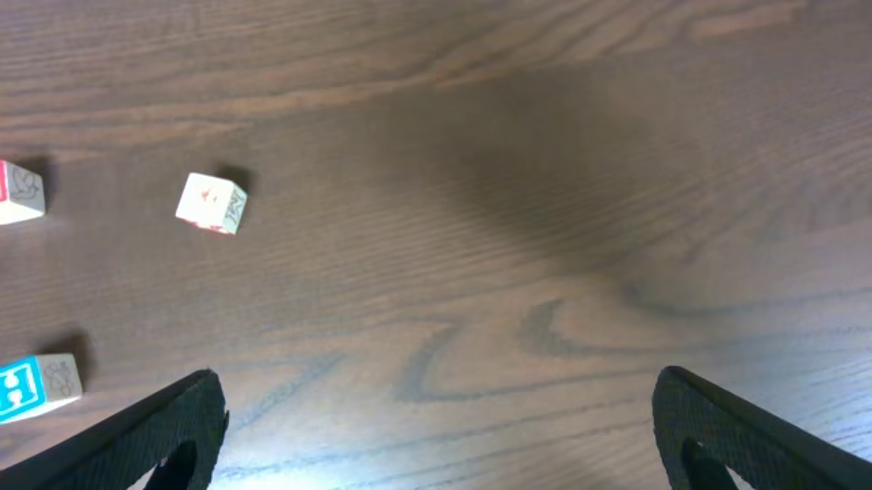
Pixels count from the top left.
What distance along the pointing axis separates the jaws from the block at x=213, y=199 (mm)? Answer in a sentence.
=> Along the gripper's pointing direction, the block at x=213, y=199 lies ahead of the fingertips by 198 millimeters.
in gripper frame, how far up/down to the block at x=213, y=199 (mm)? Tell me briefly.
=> Move 21 millimeters down.
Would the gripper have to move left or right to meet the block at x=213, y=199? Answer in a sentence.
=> Horizontally, the block at x=213, y=199 is offset from the gripper to the left.
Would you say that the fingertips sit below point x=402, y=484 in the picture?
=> No.
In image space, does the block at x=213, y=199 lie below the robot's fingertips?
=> No.
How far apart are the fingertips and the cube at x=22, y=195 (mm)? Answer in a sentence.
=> The cube at x=22, y=195 is located 335 millimeters from the end effector's fingertips.
